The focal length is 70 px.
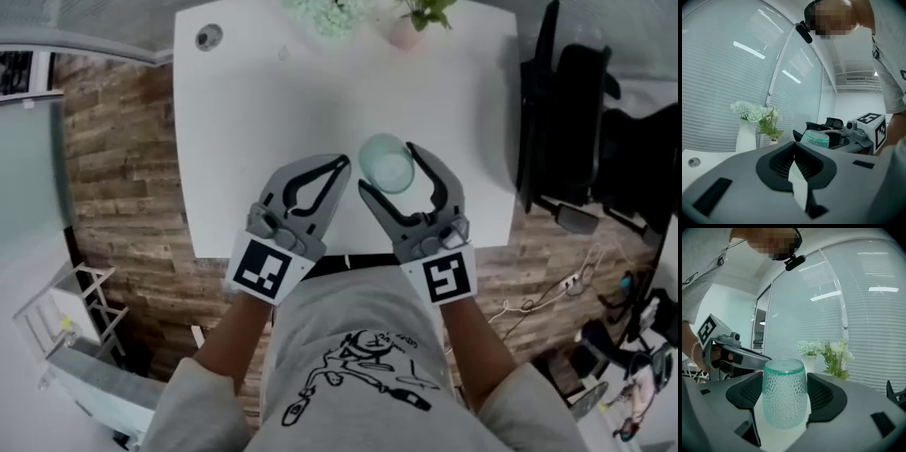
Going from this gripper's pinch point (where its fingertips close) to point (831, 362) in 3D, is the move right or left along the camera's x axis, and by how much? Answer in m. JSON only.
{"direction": "right", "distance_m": 0.197}

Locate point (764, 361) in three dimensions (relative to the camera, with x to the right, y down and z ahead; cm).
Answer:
(-5.5, 4.1, 11.5)

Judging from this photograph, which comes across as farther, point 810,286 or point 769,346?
point 769,346

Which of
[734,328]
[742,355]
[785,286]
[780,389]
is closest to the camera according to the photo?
[780,389]

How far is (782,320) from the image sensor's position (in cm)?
80.1

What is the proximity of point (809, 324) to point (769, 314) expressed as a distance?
0.739m

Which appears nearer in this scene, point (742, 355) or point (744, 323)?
point (742, 355)

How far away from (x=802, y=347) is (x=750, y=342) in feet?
5.432

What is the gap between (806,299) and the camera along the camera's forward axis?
60.6cm

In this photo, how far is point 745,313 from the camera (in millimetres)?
1342

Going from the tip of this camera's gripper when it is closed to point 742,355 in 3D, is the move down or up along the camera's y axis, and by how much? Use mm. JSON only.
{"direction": "up", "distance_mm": 24}

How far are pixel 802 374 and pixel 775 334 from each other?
84.4cm

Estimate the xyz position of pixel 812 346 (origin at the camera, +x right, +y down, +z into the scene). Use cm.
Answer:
(7.4, 2.7, 25.9)

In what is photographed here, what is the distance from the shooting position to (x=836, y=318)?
447 millimetres

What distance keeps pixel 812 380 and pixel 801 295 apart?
782 millimetres

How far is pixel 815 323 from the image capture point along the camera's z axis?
55.1cm

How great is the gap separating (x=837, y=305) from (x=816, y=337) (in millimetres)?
295

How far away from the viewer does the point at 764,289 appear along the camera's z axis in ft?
4.158

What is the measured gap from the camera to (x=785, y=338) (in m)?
0.750

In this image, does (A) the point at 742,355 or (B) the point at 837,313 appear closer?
(A) the point at 742,355

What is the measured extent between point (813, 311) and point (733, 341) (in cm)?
60.5

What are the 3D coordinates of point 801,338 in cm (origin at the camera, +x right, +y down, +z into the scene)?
(7.6, -1.4, 61.9)

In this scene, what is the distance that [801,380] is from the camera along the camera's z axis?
0.075m

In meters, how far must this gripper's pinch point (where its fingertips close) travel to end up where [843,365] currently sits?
0.282

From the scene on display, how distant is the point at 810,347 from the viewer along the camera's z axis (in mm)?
260

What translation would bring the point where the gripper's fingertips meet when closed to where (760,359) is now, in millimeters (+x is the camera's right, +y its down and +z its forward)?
(-39, -16, 6)

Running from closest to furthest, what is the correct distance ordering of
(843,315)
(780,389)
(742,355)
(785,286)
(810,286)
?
1. (780,389)
2. (742,355)
3. (843,315)
4. (810,286)
5. (785,286)
